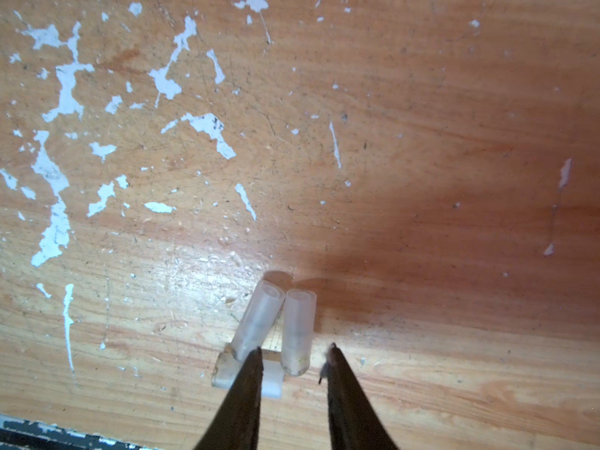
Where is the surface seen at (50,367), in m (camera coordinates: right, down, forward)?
(-0.150, 0.080, 0.150)

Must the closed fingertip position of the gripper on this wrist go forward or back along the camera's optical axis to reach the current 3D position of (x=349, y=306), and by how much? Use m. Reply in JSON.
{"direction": "forward", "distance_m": 0.036}

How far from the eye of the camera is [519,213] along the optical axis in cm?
12.0

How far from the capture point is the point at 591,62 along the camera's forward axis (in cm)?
10.9

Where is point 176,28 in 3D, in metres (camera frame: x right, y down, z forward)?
(-0.060, -0.089, 0.118)

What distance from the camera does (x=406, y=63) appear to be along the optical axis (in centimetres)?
11.3

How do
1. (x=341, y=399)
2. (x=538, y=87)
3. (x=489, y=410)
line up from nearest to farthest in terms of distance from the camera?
(x=341, y=399) < (x=538, y=87) < (x=489, y=410)

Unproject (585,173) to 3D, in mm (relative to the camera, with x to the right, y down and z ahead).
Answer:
(128, -22, 115)

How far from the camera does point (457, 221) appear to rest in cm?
12.2

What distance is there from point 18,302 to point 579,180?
0.299 meters

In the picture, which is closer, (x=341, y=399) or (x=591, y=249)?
(x=341, y=399)

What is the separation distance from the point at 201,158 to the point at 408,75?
10.5 cm

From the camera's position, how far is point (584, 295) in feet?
0.404

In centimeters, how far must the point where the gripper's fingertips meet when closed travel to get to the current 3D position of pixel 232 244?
6.2

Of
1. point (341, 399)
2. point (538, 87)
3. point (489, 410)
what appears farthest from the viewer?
point (489, 410)

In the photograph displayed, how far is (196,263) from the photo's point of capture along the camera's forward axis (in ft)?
0.440

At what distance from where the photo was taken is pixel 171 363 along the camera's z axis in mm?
144

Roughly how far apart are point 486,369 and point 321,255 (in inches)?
3.93

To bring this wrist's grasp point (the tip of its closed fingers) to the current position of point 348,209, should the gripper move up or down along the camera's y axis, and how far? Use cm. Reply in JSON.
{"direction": "up", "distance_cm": 5.5}

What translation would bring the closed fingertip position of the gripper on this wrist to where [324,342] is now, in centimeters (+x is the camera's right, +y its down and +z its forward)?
(1.6, 1.0, 3.9)

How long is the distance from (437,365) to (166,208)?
0.160 m

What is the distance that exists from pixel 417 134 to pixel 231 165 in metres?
0.090

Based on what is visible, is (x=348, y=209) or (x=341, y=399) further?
(x=348, y=209)

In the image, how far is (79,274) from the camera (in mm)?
140

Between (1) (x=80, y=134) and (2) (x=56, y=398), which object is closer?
(1) (x=80, y=134)

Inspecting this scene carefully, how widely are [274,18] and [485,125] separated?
10.7 centimetres

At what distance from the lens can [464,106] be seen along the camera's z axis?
0.375 feet
